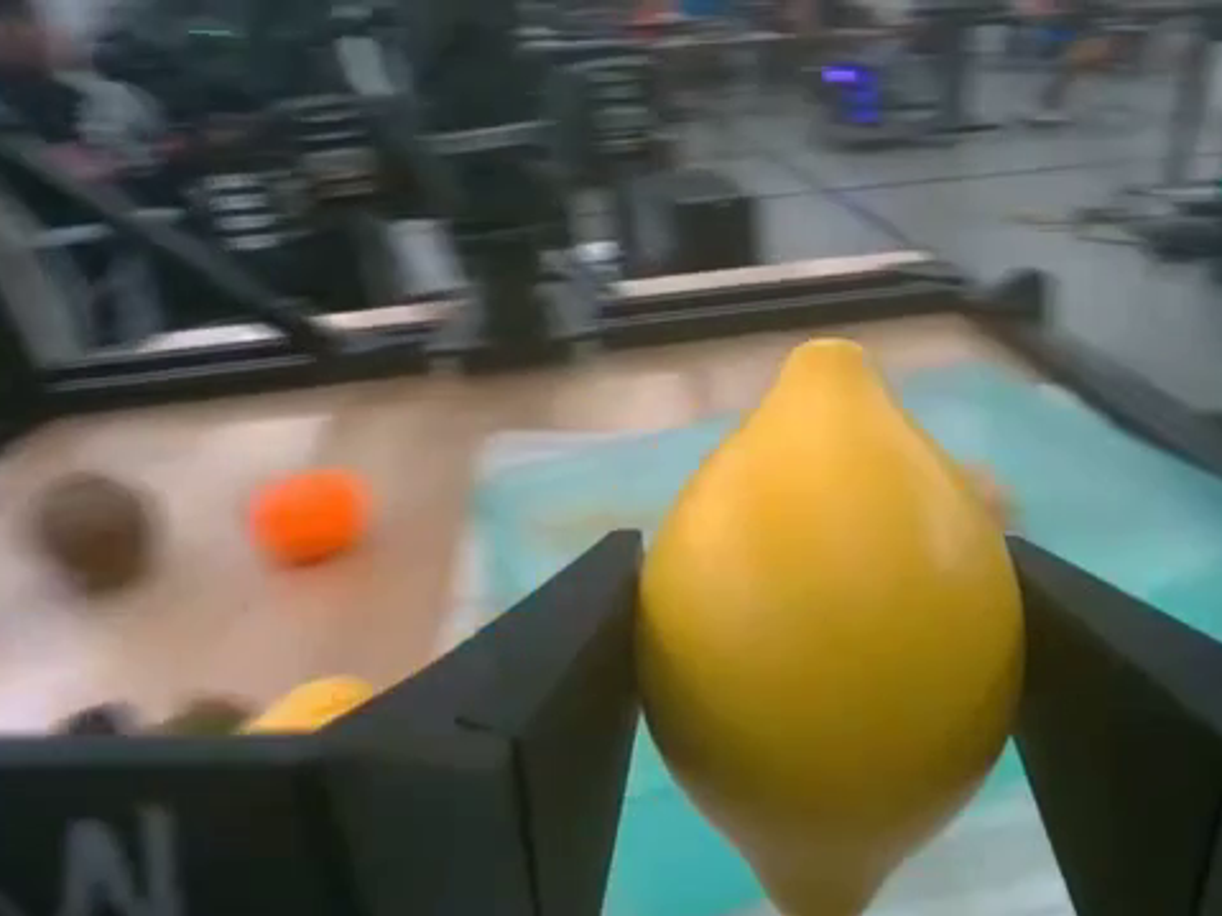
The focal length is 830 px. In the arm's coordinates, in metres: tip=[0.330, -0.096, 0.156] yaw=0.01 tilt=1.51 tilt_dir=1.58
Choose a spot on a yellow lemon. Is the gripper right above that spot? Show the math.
Yellow lemon: pixel (830, 626)
Where the gripper would land: (817, 590)
Gap right in the image ≈ -0.001 m
Gap up in the image ≈ -0.027 m
Image right, in the arm's axes = (cos(yaw), sin(yaw)) = (cos(0.01), sin(0.01)) = (1.000, 0.010)
Image up, in the arm's axes = (-sin(yaw), cos(yaw)) = (-0.010, 1.000)
Move = gap right × image right + gap up × image up = -0.001 × (1.000, 0.010) + (-0.027) × (-0.010, 1.000) = (-0.001, -0.027) m
New position = tip + move = (0.330, -0.096) + (-0.001, -0.027) = (0.329, -0.123) m
Distance to move = √((-0.001)² + (-0.027)²) = 0.027 m
Lined up (within 0.02 m)? 0.027 ≥ 0.02, so no
